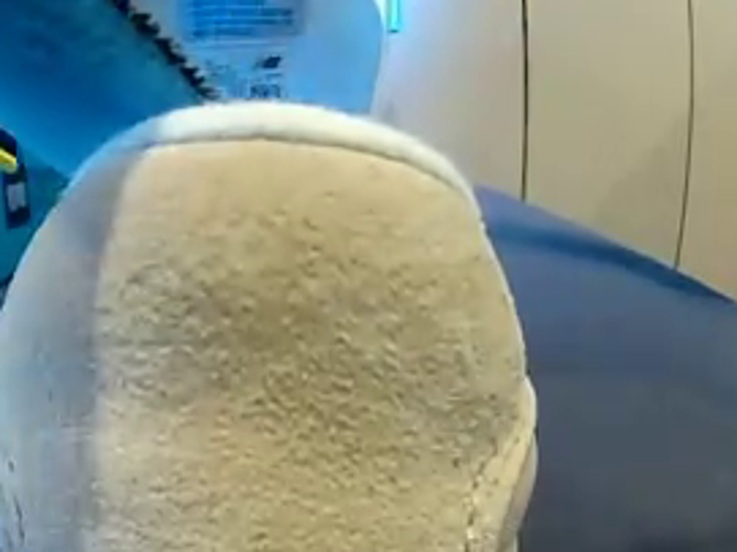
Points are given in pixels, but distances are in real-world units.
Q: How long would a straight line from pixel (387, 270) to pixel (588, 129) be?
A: 2.421 meters
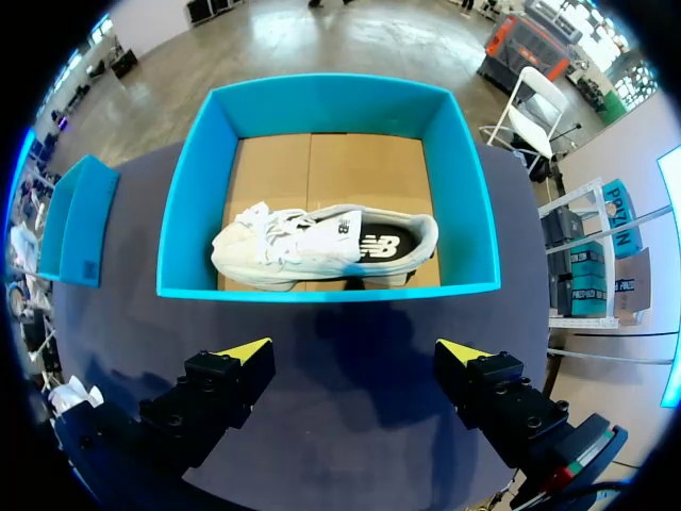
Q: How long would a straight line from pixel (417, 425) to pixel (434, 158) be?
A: 0.465 meters
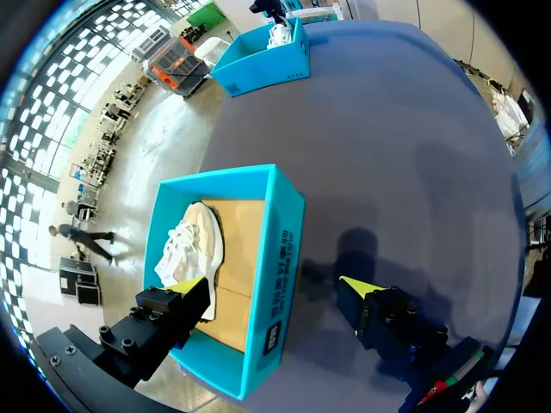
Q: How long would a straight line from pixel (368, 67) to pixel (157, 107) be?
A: 4.946 meters
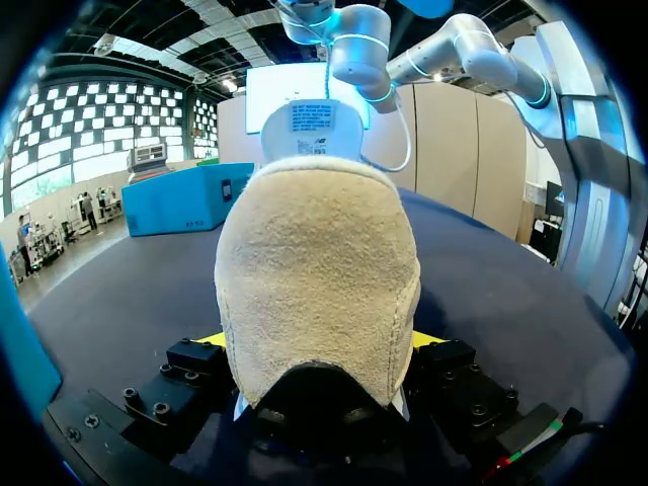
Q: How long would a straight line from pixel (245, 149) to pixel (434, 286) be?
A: 2.536 meters
